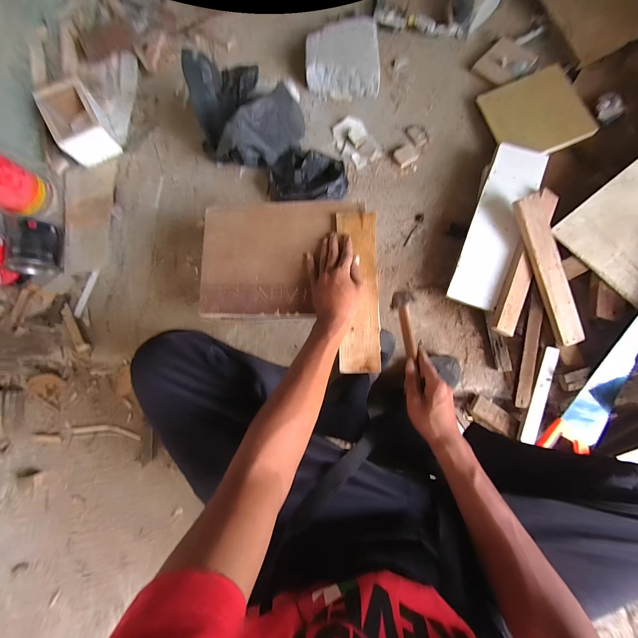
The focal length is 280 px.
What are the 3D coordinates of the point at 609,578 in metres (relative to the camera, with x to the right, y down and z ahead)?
(0.383, 0.343, 0.368)

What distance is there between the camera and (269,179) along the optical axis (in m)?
0.764

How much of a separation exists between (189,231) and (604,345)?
1.049 metres

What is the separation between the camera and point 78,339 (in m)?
0.770

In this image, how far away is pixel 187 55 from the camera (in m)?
0.568

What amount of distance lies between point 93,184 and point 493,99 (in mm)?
1163

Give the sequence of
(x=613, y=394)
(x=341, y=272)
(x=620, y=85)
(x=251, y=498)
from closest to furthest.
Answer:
1. (x=251, y=498)
2. (x=341, y=272)
3. (x=613, y=394)
4. (x=620, y=85)

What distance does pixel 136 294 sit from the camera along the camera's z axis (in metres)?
0.794

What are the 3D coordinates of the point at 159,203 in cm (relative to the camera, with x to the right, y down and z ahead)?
(-46.8, -33.9, 81.9)

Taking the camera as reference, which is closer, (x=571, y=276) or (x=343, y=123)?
(x=571, y=276)

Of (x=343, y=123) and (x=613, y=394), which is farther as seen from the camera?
(x=343, y=123)

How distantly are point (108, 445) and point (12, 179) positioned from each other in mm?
780

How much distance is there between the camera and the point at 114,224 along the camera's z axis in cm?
82.2

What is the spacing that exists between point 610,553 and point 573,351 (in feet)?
1.284

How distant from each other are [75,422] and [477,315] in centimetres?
112.7

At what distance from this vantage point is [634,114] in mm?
667

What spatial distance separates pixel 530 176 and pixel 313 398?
2.402 feet

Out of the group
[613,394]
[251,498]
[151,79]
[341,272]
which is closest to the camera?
[251,498]

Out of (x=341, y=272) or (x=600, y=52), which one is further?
(x=600, y=52)

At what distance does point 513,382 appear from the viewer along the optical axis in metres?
0.650

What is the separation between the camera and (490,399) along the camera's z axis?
2.186ft

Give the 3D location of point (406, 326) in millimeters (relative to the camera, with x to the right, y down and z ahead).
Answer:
(151, 12, 483)

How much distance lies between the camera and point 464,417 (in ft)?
2.242
